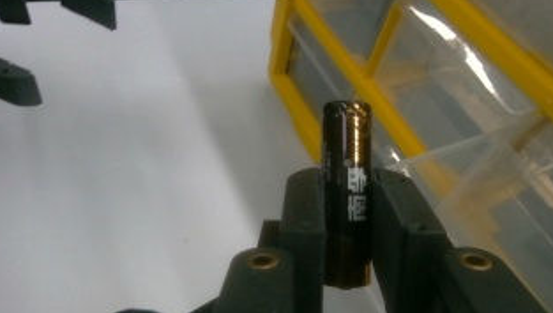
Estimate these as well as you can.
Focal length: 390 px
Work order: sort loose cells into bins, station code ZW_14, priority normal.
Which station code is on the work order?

The station code is ZW_14.

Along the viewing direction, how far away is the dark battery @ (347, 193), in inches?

About 3.8 inches

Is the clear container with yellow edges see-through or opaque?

see-through

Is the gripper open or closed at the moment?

It's closed on an object between its fingers.

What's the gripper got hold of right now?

a black and copper battery

